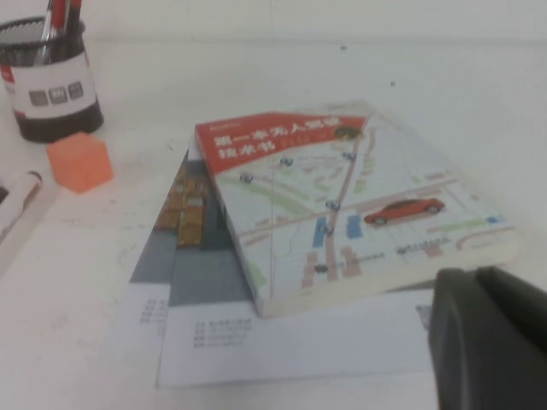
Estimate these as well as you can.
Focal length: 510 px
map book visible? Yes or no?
Yes.
